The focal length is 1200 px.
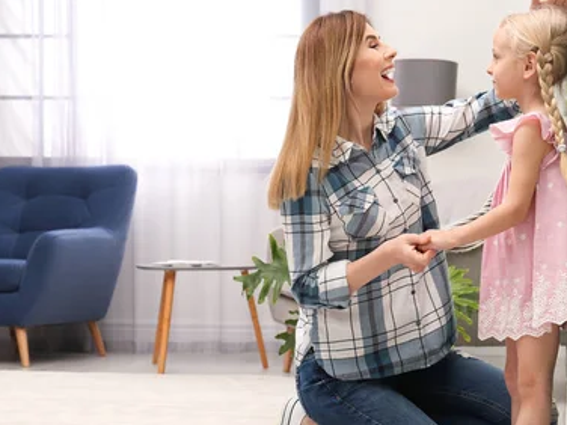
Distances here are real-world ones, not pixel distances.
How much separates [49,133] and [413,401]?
393cm

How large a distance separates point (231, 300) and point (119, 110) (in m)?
1.06

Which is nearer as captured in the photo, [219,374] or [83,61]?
[219,374]

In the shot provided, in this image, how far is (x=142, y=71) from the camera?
5.82 metres

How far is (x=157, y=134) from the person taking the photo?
5804 millimetres

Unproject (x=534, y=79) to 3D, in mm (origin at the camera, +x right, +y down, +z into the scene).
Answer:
(445, -237, 2119)

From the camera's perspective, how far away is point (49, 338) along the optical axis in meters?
5.91

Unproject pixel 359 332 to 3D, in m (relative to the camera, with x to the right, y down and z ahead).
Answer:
(0.14, 0.22, 2.19)

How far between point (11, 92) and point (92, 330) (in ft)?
4.20

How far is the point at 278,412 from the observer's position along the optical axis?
3648 mm

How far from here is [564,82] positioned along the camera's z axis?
217 centimetres

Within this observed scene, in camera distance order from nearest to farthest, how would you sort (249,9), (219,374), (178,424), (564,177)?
(564,177) < (178,424) < (219,374) < (249,9)

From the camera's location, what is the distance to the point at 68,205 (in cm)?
562

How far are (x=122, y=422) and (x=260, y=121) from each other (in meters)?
2.53

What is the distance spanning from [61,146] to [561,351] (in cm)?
259

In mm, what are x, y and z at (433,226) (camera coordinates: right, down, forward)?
(295, 28, 2354)

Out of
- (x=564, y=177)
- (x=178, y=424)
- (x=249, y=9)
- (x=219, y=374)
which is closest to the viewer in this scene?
(x=564, y=177)

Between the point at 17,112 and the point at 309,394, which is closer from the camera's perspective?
the point at 309,394

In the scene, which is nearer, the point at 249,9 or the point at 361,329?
the point at 361,329

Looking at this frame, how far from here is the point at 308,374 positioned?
2.27 metres

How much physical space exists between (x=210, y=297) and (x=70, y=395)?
5.80ft

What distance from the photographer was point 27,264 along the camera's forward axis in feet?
16.7

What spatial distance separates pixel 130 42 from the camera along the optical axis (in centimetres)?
583
